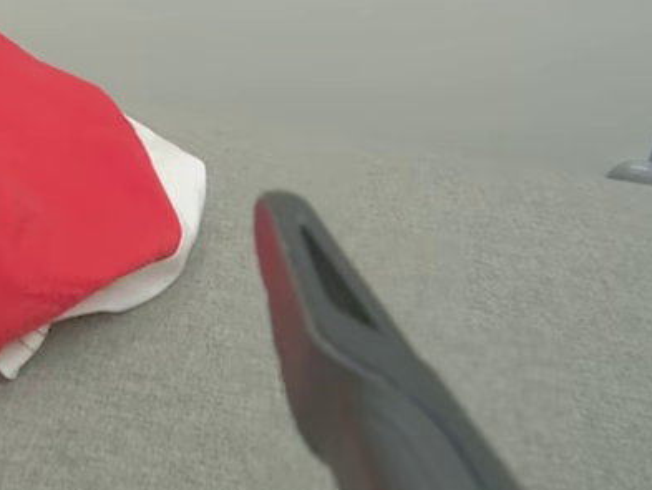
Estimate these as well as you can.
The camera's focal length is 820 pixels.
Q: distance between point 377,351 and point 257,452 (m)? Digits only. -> 0.173
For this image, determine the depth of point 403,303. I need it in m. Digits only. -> 0.318
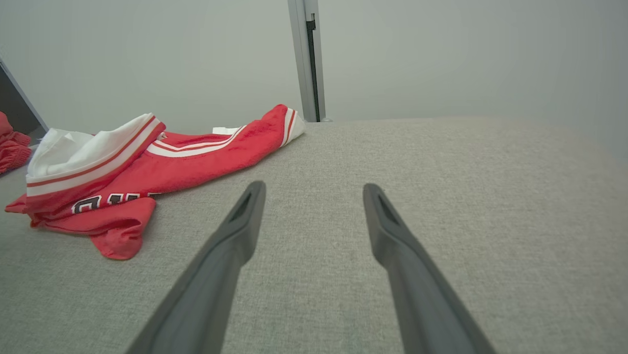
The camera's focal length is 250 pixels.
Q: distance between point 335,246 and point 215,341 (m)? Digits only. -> 0.145
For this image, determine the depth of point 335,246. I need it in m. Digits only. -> 0.197
